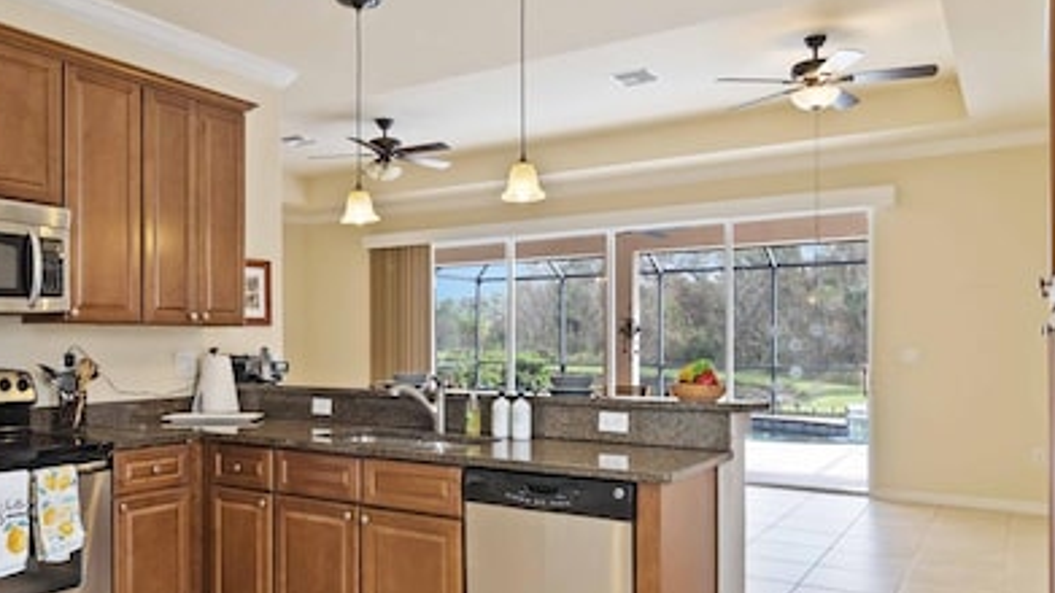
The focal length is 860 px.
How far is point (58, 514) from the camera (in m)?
2.957
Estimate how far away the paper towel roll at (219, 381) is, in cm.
421.5
